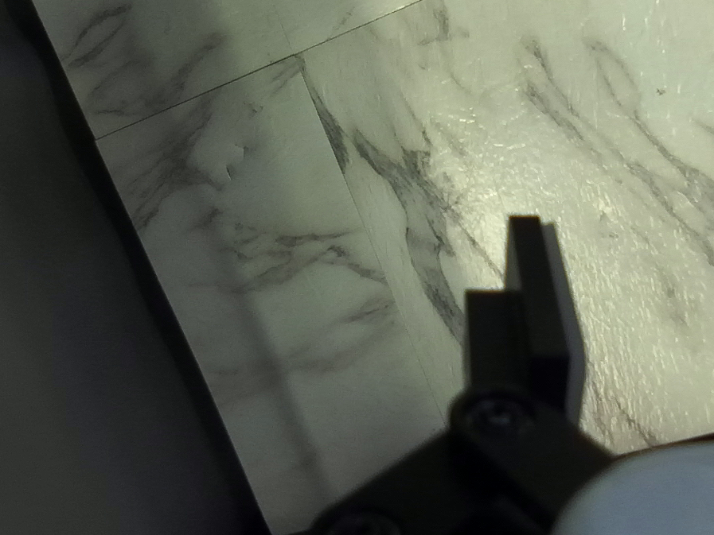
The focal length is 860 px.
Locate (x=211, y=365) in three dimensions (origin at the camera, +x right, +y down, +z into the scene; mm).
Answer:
(-100, 68, 612)

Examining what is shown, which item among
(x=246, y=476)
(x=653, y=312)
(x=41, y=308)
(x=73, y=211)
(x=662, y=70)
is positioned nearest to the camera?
(x=662, y=70)

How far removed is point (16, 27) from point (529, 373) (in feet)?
1.895

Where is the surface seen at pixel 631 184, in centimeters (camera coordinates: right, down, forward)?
(15.9, -4.8, 48.7)

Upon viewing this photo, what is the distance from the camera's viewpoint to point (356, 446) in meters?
0.594

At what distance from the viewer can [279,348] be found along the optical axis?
592mm

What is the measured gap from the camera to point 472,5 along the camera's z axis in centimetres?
48.9

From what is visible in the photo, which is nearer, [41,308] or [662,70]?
[662,70]

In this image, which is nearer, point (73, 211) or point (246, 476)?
point (73, 211)

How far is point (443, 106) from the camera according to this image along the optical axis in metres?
0.510

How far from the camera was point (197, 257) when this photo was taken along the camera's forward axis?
59.2 centimetres

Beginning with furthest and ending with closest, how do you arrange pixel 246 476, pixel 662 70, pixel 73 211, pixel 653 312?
pixel 246 476 → pixel 73 211 → pixel 653 312 → pixel 662 70

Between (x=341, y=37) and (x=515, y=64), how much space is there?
106 millimetres

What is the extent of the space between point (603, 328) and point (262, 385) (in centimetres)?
23.7

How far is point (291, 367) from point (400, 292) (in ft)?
0.321

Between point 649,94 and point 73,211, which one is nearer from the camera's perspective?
point 649,94

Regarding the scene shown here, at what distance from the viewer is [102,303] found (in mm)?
588

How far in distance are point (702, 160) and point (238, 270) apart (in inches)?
11.92

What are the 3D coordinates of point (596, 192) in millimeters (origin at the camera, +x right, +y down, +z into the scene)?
(141, -44, 495)

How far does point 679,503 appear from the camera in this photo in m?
0.070

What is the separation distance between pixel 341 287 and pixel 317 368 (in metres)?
0.062

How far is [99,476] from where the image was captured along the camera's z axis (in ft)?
1.775

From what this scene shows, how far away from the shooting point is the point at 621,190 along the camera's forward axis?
19.30 inches
